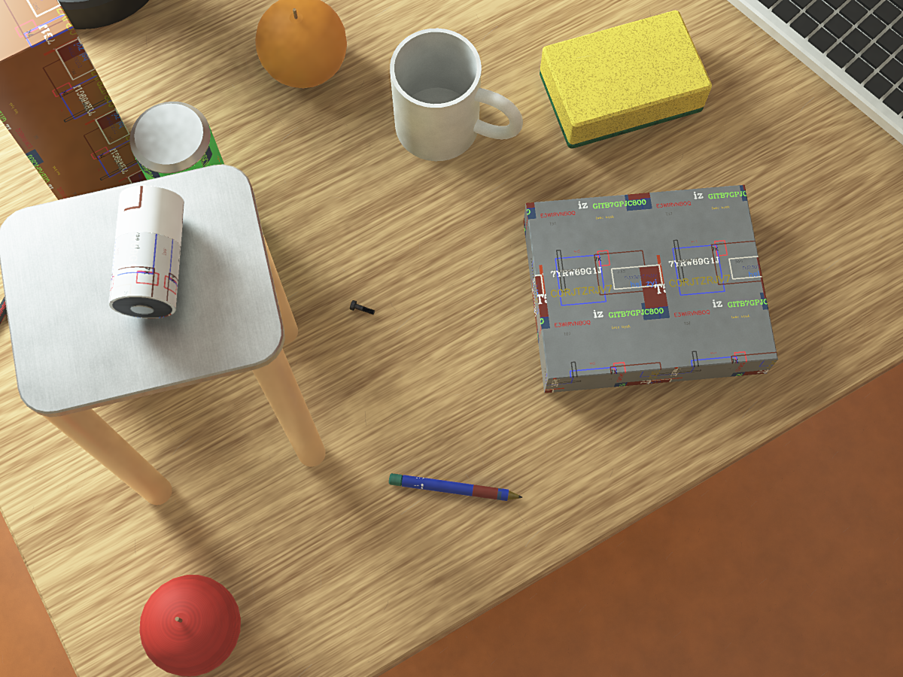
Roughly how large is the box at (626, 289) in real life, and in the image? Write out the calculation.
Physical span ~ 16.5 cm
Edge pixels: (533, 298), (762, 278)
Span in pixels = sqrt((762 - 533)**2 + (298 - 278)**2) = 230 px
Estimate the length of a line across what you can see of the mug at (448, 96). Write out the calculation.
Physical span ~ 9.8 cm
Edge pixels: (425, 29), (467, 149)
Span in pixels = sqrt((467 - 425)**2 + (149 - 29)**2) = 127 px
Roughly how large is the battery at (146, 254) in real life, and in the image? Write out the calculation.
Physical span ~ 6.8 cm
Edge pixels: (141, 318), (152, 186)
Span in pixels = sqrt((152 - 141)**2 + (318 - 186)**2) = 132 px
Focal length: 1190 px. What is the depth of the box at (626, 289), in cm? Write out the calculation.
Depth = focal length * physical span / span in pixels = 1190 * 16.5 / 230 = 85.4 cm
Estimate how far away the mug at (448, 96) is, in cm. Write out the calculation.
Depth = focal length * physical span / span in pixels = 1190 * 9.8 / 127 = 91.8 cm
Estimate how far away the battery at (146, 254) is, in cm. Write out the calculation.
Depth = focal length * physical span / span in pixels = 1190 * 6.8 / 132 = 61.3 cm
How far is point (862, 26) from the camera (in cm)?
94.1
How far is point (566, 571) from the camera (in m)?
1.748
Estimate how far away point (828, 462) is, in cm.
180.1
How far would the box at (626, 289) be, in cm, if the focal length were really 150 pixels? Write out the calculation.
Depth = focal length * physical span / span in pixels = 150 * 16.5 / 230 = 10.8 cm
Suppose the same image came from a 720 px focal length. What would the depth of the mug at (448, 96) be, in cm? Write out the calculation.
Depth = focal length * physical span / span in pixels = 720 * 9.8 / 127 = 55.6 cm
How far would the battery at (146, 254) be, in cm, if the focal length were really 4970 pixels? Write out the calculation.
Depth = focal length * physical span / span in pixels = 4970 * 6.8 / 132 = 256.0 cm
